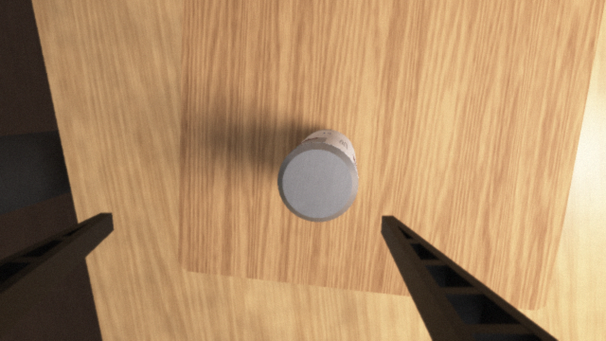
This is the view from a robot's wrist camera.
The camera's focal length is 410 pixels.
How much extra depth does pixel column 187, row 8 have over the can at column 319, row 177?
0.123 m.
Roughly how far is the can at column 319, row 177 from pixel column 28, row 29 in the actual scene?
1.266 m.
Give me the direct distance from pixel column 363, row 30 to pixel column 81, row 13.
0.271 m.
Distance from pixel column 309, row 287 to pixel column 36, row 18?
0.381 m.
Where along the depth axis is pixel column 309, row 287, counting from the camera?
0.421 m.
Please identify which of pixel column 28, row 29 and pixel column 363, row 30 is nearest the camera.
Pixel column 363, row 30.
